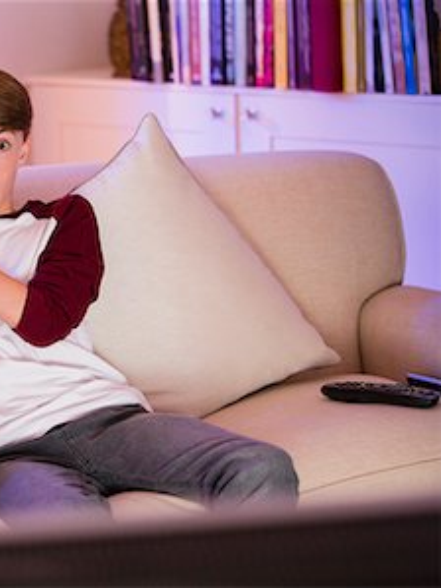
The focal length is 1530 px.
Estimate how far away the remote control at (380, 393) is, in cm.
237.9
